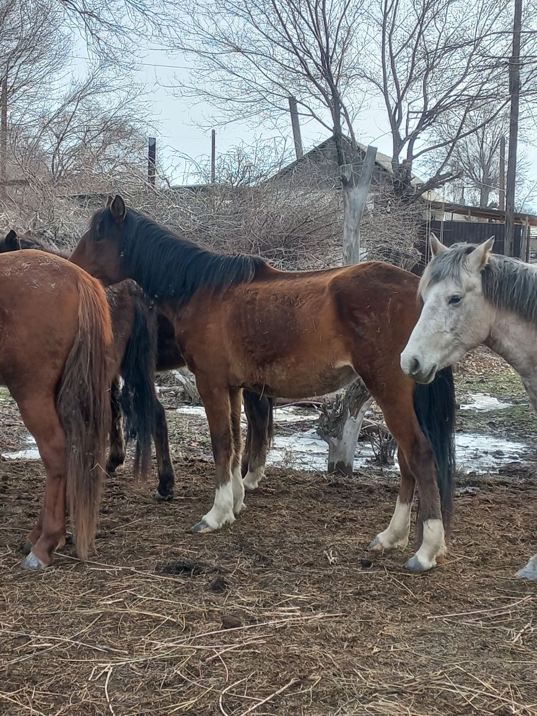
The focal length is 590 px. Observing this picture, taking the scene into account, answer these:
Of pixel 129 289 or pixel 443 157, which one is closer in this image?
pixel 129 289

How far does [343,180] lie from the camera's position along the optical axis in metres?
6.65

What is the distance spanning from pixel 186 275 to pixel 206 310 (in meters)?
0.36

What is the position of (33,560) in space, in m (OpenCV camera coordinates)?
(-1.37, 1.18, 3.42)

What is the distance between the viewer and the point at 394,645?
2551mm

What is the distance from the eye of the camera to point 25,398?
3.48 metres

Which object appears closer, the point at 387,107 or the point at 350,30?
the point at 350,30

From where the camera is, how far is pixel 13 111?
1316 cm

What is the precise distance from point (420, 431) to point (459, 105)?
7.66m

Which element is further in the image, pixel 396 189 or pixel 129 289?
pixel 396 189

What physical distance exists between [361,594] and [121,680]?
1.34 m

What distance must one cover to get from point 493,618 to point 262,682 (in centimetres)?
126

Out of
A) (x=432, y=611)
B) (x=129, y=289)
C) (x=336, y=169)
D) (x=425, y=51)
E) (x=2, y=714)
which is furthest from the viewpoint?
(x=336, y=169)

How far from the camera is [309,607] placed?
114 inches

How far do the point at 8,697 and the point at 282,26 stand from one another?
9258 millimetres

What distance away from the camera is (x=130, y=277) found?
472 cm

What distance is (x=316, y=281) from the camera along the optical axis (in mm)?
3953

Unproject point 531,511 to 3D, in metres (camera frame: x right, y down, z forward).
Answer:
(2.02, 1.18, 4.51)

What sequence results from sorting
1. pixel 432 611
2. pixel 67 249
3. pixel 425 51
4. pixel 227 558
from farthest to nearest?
1. pixel 425 51
2. pixel 67 249
3. pixel 227 558
4. pixel 432 611

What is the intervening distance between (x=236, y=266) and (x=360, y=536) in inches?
83.6

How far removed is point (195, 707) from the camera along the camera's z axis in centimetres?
211

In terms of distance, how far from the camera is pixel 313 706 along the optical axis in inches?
83.2

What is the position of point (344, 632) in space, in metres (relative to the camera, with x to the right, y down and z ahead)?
(0.34, 1.24, 2.65)
